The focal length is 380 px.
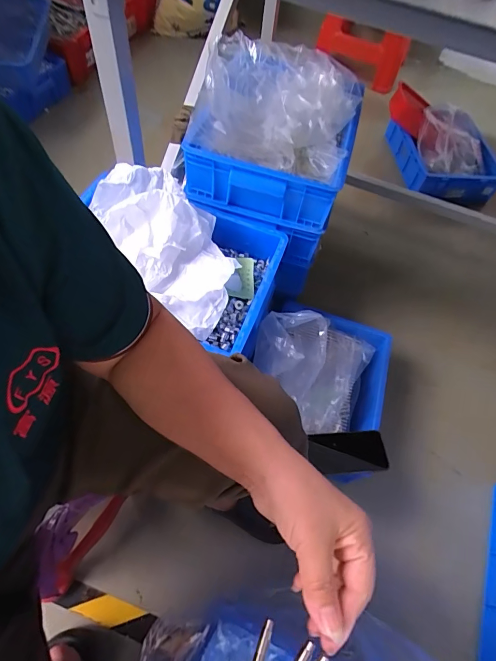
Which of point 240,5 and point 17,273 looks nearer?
point 17,273

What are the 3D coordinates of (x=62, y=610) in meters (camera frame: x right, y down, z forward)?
(-0.319, 0.483, 0.648)

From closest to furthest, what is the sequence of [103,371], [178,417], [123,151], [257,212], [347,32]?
[178,417], [103,371], [123,151], [257,212], [347,32]

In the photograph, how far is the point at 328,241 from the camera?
1.222 meters

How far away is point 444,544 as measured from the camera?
0.799 metres

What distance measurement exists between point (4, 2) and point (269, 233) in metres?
1.267

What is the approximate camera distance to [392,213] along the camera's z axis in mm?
1161

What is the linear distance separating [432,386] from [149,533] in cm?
73.9

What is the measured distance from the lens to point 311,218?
2.401ft

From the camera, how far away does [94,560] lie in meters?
0.695

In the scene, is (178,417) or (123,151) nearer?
(178,417)

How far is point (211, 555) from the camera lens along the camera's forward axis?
0.715 m

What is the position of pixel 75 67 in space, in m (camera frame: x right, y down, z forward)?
(-0.576, -0.878, 1.259)

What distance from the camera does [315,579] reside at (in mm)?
258

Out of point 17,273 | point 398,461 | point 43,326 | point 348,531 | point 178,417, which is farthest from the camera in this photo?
point 398,461

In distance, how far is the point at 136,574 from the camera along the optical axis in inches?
27.30

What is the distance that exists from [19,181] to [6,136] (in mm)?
22

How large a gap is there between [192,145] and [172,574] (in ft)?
2.569

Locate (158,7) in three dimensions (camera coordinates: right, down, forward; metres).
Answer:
(-0.349, -1.266, 1.477)

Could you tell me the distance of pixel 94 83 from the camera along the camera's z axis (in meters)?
1.286

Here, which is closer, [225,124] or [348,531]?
[348,531]

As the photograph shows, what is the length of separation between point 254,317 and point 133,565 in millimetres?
513

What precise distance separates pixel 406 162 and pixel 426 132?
0.368ft
